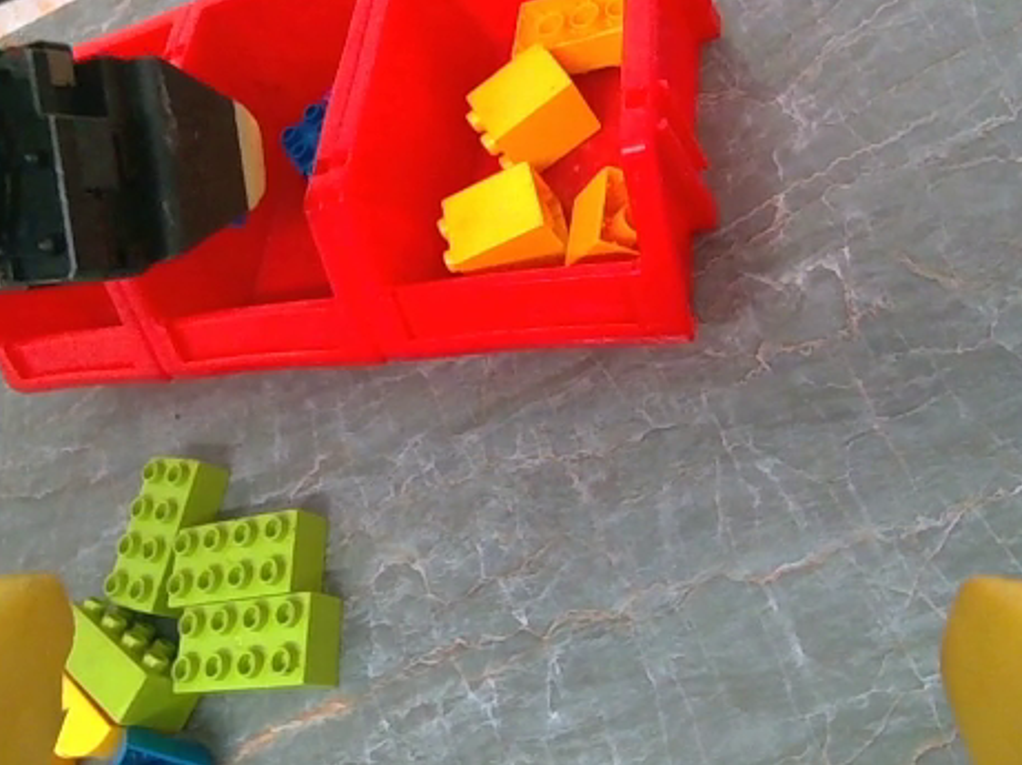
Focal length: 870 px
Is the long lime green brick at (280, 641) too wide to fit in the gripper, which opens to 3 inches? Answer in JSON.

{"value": false}

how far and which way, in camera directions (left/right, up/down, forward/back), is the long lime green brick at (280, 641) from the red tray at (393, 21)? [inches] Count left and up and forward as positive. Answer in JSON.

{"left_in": 1.5, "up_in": -9.2, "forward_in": -1.2}

